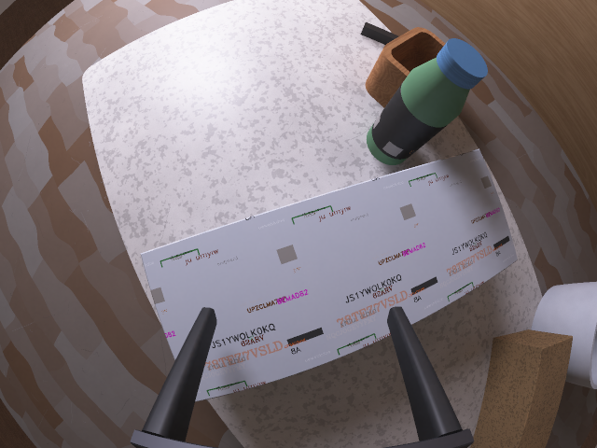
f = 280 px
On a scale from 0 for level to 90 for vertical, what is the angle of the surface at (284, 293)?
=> 0°.
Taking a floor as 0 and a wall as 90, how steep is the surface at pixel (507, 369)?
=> 90°.
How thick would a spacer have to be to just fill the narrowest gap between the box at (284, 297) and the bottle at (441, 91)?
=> 0.8 inches.
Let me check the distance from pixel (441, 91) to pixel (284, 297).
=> 6.0 inches.
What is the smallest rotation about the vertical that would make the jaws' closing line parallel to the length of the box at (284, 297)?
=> 19°.
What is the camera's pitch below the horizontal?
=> 79°.
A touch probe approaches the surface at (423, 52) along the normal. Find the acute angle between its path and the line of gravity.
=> 90°.
